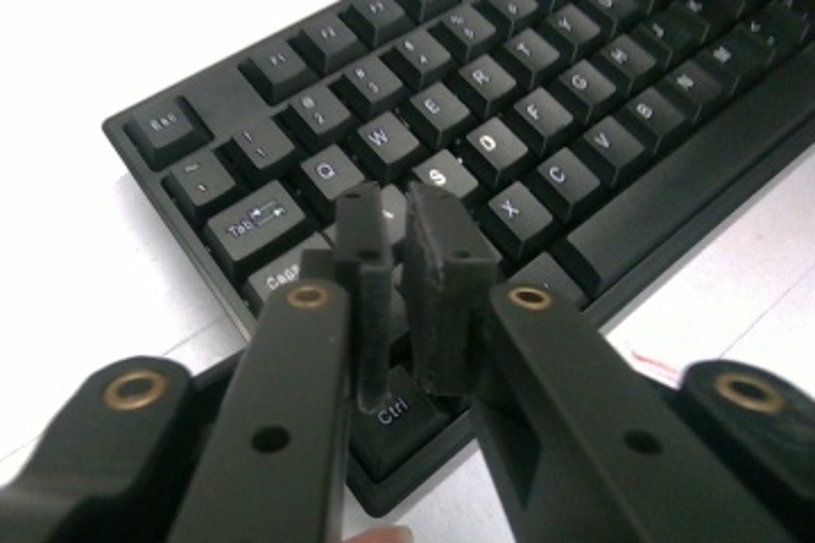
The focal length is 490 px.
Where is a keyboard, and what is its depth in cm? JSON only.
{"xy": [603, 116], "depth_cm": 14.7}
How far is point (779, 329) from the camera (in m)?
0.139
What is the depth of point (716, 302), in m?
0.141
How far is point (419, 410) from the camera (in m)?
0.109
